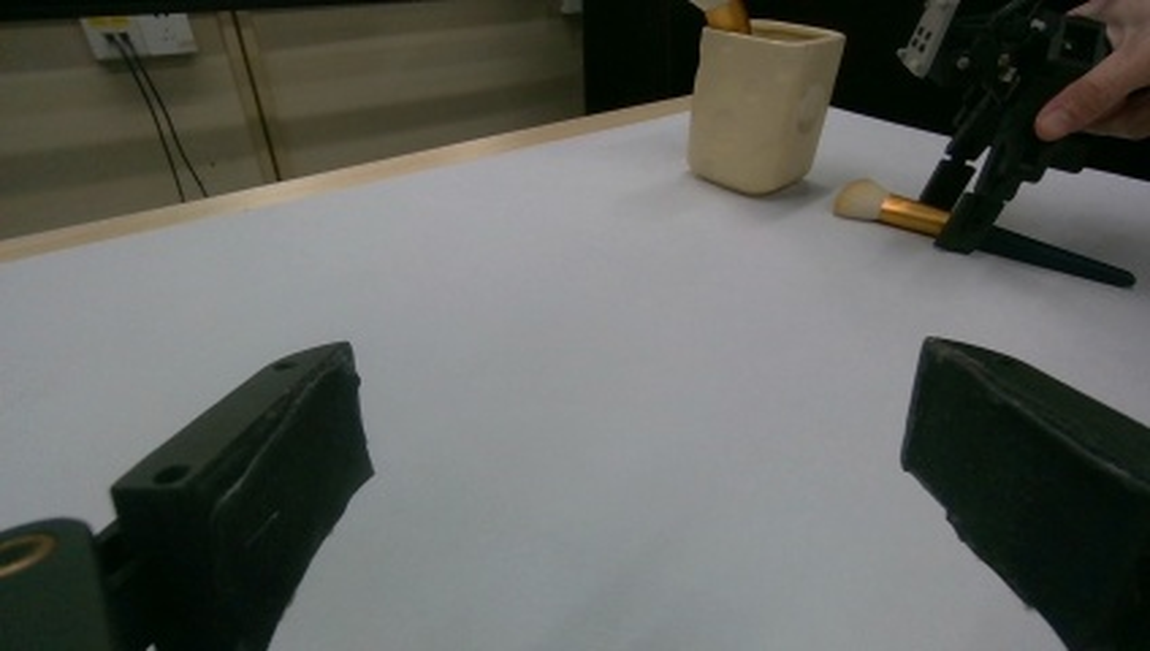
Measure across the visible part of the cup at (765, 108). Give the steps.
True span ≈ 9.3 cm
Endpoints: (693, 98), (821, 116)
Span in the image = √((821 − 693)² + (116 − 98)²) = 129 px
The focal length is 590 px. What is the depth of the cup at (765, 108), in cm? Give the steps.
Depth = focal length × true span ÷ span in the image = 590 × 9.3 ÷ 129 = 42.5 cm
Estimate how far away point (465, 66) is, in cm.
162.3
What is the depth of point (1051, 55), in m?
0.31
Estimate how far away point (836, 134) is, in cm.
58.0
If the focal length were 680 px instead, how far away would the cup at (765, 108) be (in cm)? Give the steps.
Depth = focal length × true span ÷ span in the image = 680 × 9.3 ÷ 129 = 49.0 cm
